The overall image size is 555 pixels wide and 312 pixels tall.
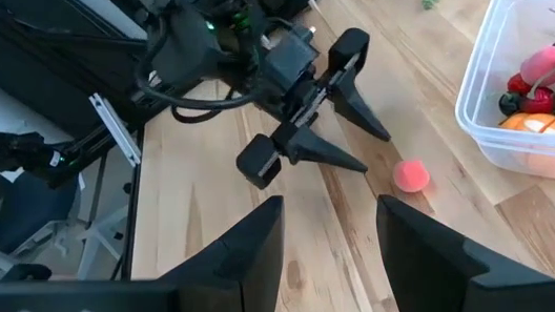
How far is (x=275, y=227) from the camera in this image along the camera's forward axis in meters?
0.086

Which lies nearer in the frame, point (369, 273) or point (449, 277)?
point (449, 277)

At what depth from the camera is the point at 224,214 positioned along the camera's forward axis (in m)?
0.458

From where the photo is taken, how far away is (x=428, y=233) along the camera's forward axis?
7.5cm

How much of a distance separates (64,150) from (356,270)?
0.761 m

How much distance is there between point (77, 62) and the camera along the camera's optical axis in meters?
0.616

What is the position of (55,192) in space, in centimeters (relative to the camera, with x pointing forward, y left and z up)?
(161.7, 99.8, -16.5)

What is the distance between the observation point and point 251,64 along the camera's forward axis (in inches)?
10.96

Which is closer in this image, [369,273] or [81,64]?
[369,273]

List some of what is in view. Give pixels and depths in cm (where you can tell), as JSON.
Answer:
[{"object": "clear tub", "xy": [486, 86]}, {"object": "ball", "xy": [412, 175], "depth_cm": 31.2}]

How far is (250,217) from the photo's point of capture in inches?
3.51

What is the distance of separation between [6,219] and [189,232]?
1730 mm

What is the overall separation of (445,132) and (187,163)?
0.394 m

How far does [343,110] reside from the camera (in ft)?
1.074

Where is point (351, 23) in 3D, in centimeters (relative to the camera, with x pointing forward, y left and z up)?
(51.6, -11.4, 20.4)

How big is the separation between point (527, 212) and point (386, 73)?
0.758 feet

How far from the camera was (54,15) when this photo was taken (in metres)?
2.949

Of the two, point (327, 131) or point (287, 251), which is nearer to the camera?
point (287, 251)
